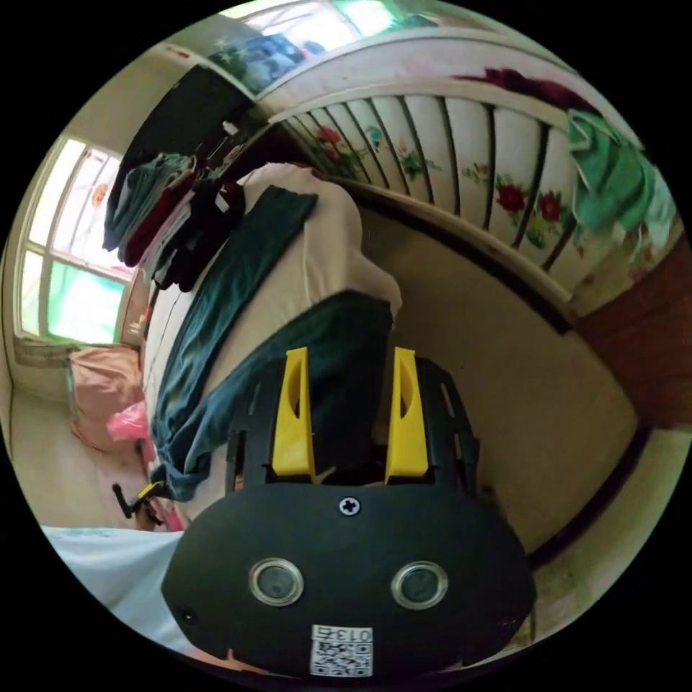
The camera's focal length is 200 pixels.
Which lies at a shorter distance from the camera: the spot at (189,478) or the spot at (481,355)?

The spot at (189,478)

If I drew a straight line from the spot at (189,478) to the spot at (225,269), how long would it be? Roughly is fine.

48 cm

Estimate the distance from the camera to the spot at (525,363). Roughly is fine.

70 cm

